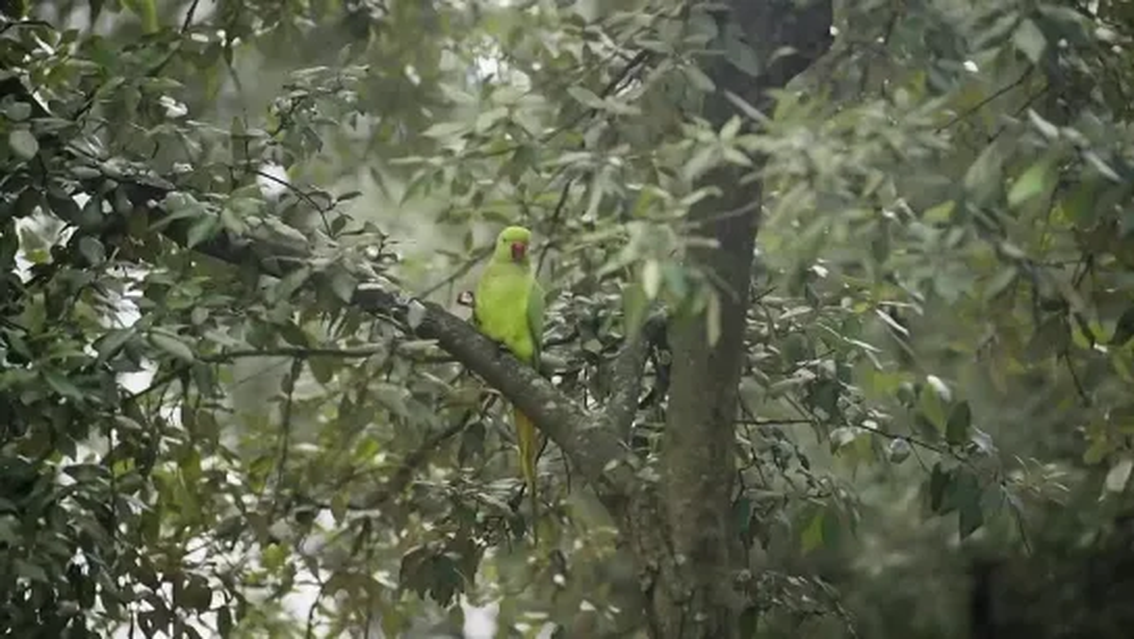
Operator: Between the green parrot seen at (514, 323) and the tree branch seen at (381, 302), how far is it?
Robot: Approx. 0.22 m
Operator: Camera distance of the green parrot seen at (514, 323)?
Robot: Approx. 2.72 m
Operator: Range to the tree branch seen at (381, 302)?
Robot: Approx. 2.57 m
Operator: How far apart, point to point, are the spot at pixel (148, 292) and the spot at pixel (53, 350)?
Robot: Approx. 0.13 m
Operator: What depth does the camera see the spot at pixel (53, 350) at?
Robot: Approx. 2.48 m
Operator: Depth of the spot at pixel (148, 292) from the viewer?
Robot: Approx. 2.49 m
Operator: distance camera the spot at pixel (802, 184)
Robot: Approx. 2.19 m
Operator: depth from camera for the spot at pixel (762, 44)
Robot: Approx. 2.47 m
